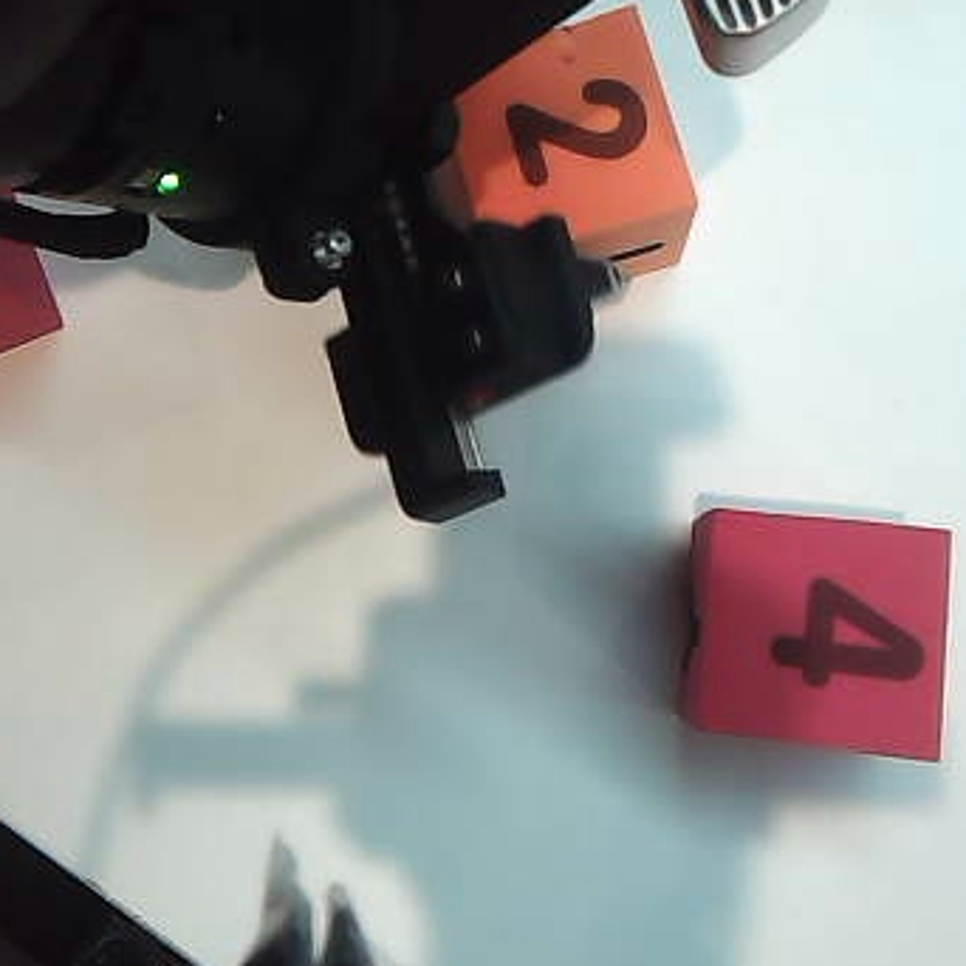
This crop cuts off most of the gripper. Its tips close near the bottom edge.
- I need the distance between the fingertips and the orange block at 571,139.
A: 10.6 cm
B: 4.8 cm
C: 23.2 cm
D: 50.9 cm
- C
